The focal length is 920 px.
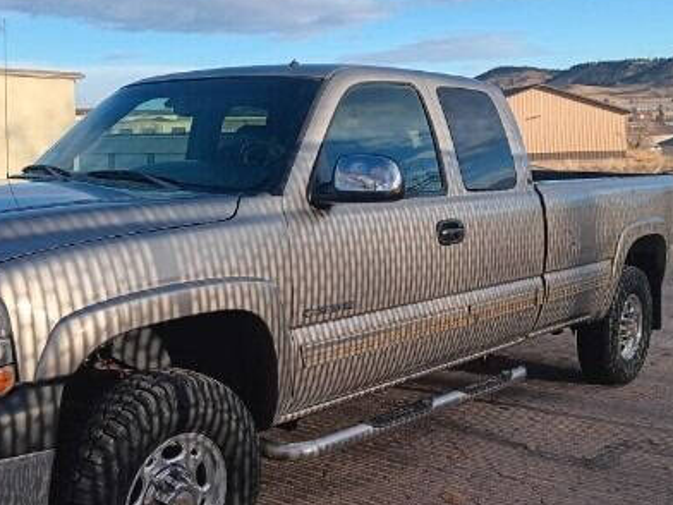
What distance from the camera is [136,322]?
2.89 meters

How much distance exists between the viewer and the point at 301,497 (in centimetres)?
418

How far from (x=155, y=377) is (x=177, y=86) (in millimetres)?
1939

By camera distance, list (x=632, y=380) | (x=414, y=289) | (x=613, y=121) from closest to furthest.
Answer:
(x=414, y=289) < (x=632, y=380) < (x=613, y=121)

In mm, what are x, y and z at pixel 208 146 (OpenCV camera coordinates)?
(-562, -464, 3995)

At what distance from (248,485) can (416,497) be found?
44.9 inches

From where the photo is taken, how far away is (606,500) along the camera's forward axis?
429cm

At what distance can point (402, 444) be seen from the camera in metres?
4.94

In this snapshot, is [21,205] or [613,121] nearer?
[21,205]

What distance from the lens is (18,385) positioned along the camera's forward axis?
2.60 meters

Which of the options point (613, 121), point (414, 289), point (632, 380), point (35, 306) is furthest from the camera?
point (613, 121)

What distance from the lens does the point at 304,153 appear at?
3754 mm

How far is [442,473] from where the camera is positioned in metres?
4.53

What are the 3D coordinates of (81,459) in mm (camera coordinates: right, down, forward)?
(-782, 636, 2759)

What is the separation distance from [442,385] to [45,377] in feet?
12.0

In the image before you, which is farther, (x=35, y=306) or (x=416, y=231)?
(x=416, y=231)

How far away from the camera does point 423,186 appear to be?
442 centimetres

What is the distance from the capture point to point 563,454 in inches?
193

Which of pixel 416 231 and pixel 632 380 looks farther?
pixel 632 380

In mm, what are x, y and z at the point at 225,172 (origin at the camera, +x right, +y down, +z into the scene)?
(-462, -334, 3800)

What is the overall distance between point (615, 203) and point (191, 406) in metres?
3.77

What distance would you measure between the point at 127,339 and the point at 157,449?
0.40m

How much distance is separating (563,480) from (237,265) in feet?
7.12
